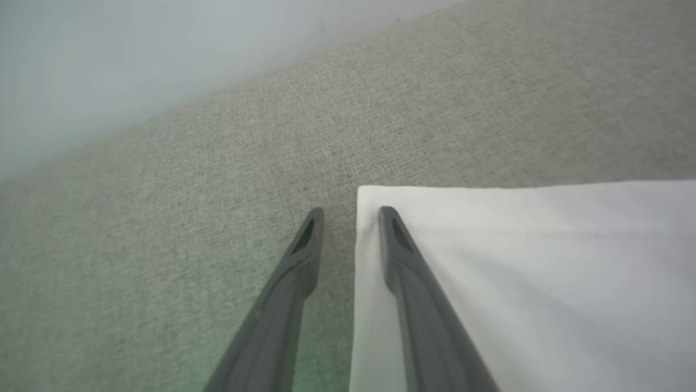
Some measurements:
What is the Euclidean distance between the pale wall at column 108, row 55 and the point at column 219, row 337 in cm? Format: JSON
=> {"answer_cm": 29.4}
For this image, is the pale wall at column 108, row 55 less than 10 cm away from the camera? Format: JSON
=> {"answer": false}
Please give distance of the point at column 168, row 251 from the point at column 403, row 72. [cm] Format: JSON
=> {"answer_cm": 13.2}
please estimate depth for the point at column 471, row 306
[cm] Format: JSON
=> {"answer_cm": 8.4}
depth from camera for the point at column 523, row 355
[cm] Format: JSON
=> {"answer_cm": 7.7}
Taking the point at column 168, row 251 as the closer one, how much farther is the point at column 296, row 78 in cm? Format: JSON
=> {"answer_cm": 3.5}
